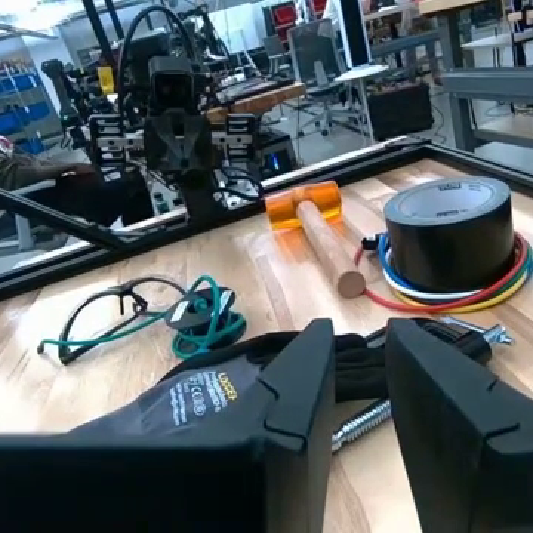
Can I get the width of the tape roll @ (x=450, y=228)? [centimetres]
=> 9.8 cm
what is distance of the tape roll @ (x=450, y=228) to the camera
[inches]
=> 14.6 in
